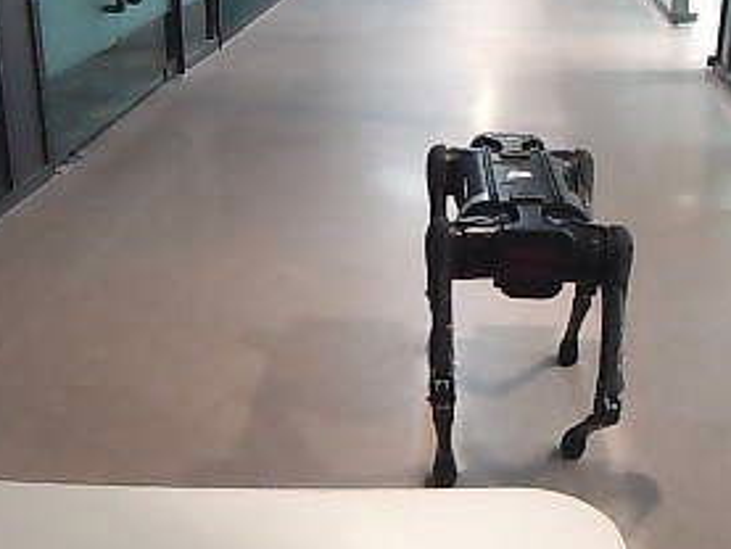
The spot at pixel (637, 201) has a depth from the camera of 3.4 meters.
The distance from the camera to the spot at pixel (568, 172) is 2.1 meters.
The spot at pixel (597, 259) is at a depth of 1.8 meters.
